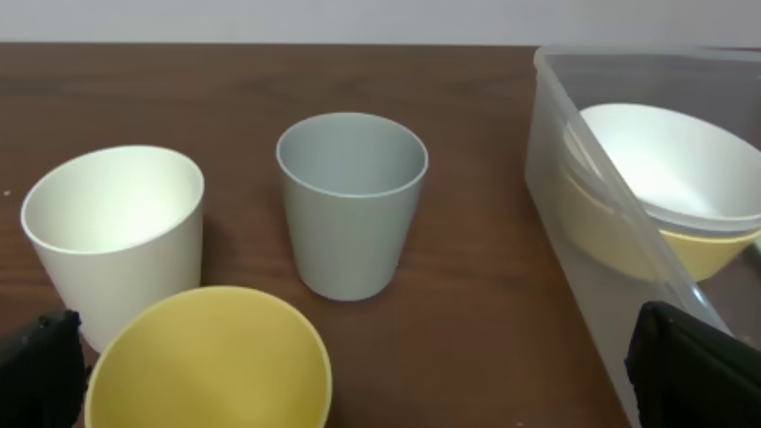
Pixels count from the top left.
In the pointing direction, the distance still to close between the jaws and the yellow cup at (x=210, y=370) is 9.0 cm.
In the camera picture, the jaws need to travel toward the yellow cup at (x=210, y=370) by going down.
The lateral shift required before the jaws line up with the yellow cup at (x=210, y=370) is 5.3 cm to the left.
